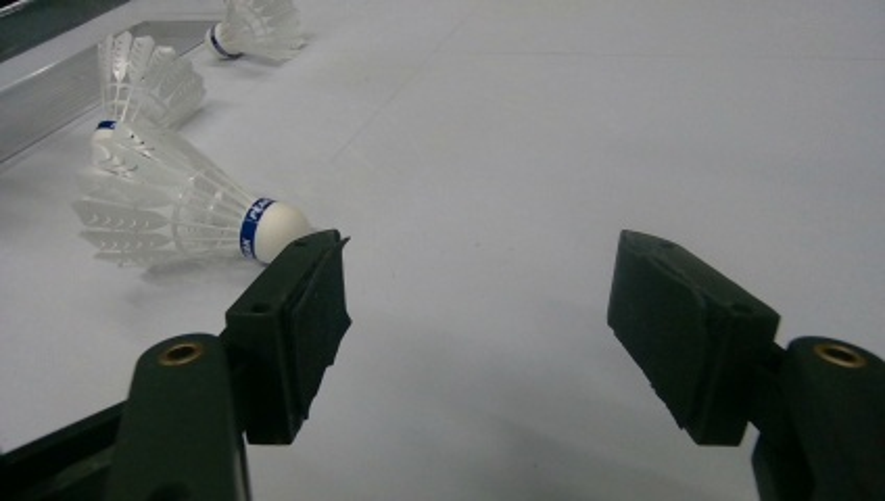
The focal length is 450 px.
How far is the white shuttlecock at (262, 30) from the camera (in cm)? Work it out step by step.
True size ~ 7.1 cm
Edges: (209, 30), (299, 30)
Apparent size = 299 - 209 = 90 px
Depth = focal length * true size / apparent size = 450 * 7.1 / 90 = 35.5 cm
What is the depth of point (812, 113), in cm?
20.7
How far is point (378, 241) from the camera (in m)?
0.192
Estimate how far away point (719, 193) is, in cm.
18.1
